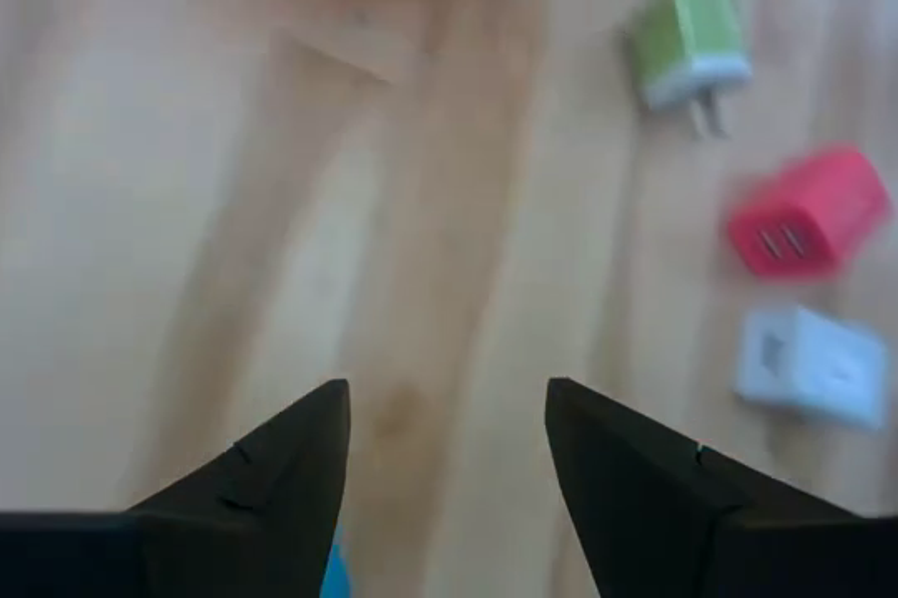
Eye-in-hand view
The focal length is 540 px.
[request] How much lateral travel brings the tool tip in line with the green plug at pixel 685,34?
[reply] Right by 8.0 centimetres
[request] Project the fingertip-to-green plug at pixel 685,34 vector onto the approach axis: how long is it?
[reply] Approximately 9.5 centimetres
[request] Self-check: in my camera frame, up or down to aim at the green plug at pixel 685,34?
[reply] Up
